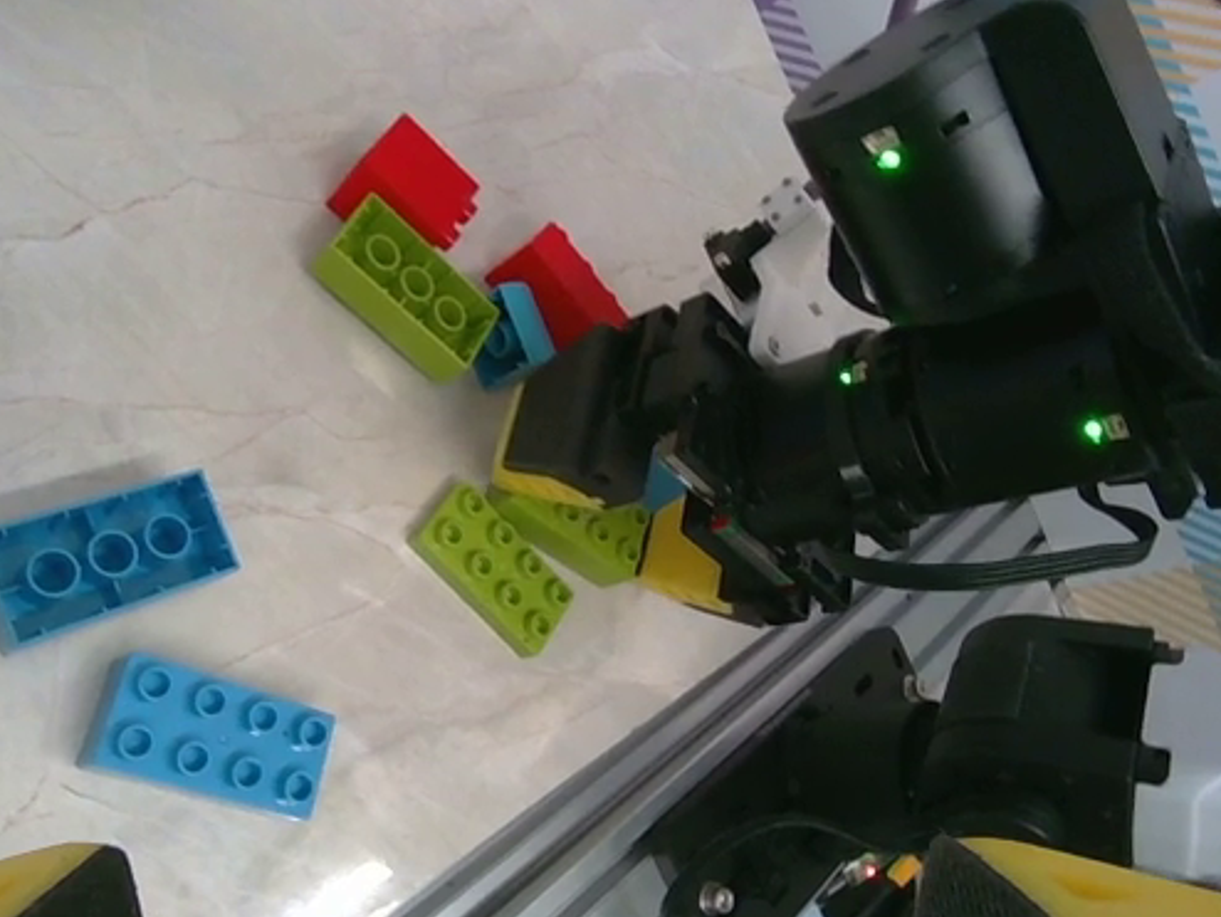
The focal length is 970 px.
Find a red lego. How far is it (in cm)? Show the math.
Position in the image: (404, 166)
Opposite edges: (364, 158), (458, 235)
Apparent size = sqrt((458 - 364)**2 + (235 - 158)**2) = 122 px
True size ~ 4.1 cm
Distance from the camera = focal length * true size / apparent size = 970 * 4.1 / 122 = 32.6 cm
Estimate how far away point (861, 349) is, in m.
0.275
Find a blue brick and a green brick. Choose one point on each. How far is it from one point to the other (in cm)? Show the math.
Blue brick: at (58, 572), depth ~ 25.6 cm
Green brick: at (376, 265), depth ~ 33.7 cm
Offset across the image ~ 12.6 cm
Depth offset = 33.7 - 25.6 = 8.1 cm
Straight-line distance = sqrt(offset across the image**2 + depth offset**2) = sqrt(12.6**2 + 8.1**2) = 15.0 cm
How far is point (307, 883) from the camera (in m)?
0.294
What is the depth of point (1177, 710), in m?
0.312
